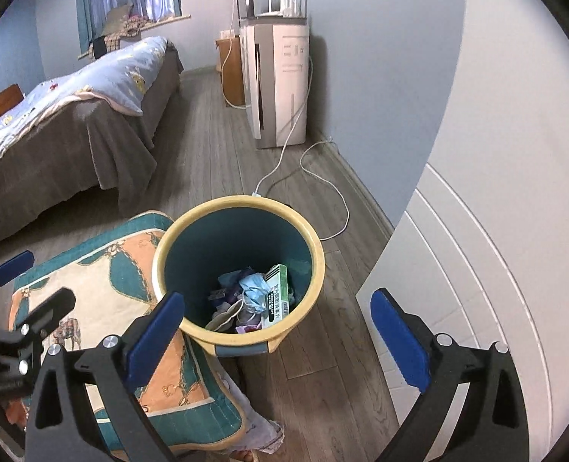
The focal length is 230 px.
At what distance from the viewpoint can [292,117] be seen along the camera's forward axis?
0.908 metres

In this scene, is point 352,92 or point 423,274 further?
point 352,92

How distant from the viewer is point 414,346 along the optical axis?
0.065 meters

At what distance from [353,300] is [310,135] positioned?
2.559ft

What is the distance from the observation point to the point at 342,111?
2.378 feet

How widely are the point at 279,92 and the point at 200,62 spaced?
2.394 m

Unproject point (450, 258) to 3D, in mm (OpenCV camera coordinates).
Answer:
(205, 34, 233)

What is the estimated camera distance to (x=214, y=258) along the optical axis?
46.3 centimetres

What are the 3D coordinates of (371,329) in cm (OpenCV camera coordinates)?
(20.2, 22.9, 48.0)

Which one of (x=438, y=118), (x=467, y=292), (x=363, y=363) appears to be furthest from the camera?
(x=363, y=363)

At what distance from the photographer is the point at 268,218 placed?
1.338ft

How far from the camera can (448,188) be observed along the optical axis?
8.66 inches

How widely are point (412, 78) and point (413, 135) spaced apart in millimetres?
133

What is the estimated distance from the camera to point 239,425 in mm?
227

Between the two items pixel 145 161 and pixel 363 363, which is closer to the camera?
pixel 363 363

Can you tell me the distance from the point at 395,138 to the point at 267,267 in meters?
0.444

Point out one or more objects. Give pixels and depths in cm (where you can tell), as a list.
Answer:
- blue face mask [256, 284]: 44.8 cm
- white panelled door [488, 284]

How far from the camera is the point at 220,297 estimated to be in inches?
18.82
